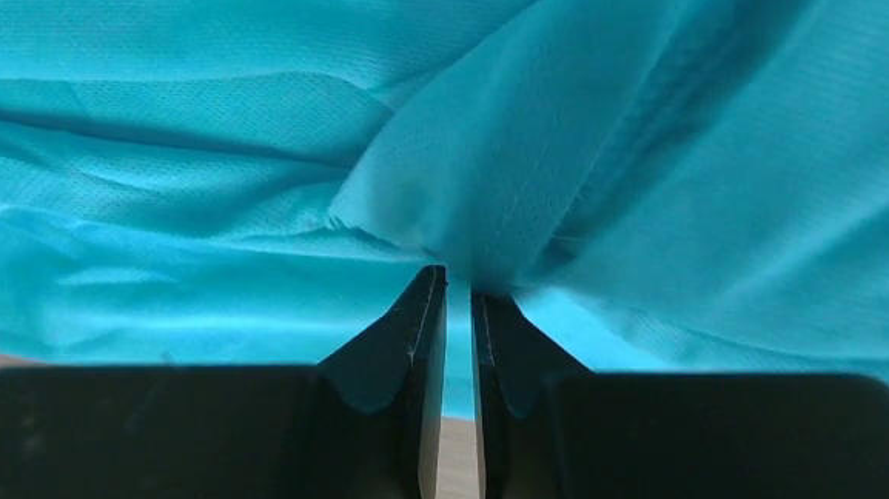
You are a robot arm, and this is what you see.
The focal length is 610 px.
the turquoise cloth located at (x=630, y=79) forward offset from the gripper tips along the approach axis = 0.4 inches
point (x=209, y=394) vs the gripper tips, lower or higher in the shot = lower
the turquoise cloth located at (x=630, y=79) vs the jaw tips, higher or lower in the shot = higher
